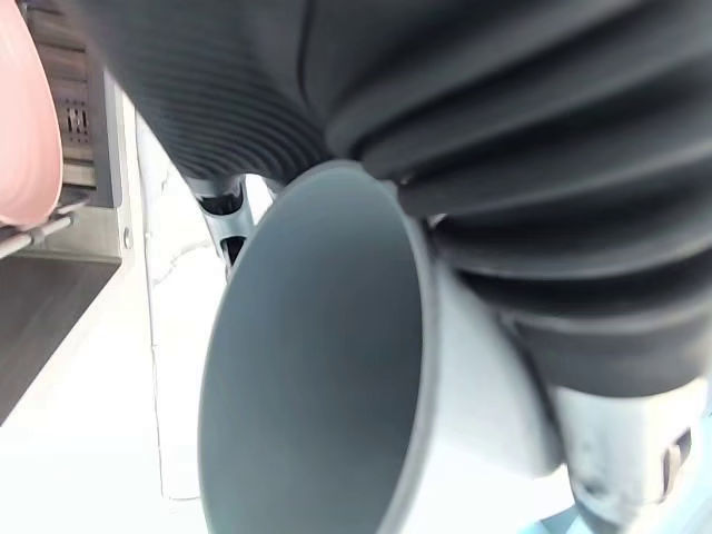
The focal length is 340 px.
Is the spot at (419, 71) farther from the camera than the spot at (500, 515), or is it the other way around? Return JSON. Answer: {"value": "spot at (500, 515)"}
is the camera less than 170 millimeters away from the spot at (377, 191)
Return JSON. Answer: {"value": true}
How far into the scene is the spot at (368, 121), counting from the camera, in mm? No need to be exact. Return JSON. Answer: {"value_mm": 66}
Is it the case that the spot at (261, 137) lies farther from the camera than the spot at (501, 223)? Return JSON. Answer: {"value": true}
